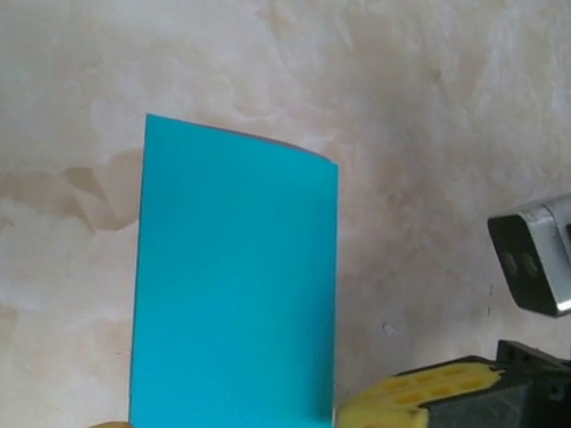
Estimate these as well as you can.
Between pixel column 109, row 120 and pixel column 240, row 256, what's closest to the camera? Tell me briefly.
Answer:
That's pixel column 109, row 120.
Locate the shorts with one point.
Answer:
I can't see the shorts here.
Measure how far pixel column 342, row 363 and pixel column 439, row 147 are from each other. Measure in m. No need to be exact. Tell me briefly.
Answer:
Around 0.15 meters, point to point.
Taking depth into account, what's the distance between pixel column 26, row 350 and the paper at column 235, row 348, in m? No need to be exact. Tell me briefly.
Answer:
About 0.08 meters.
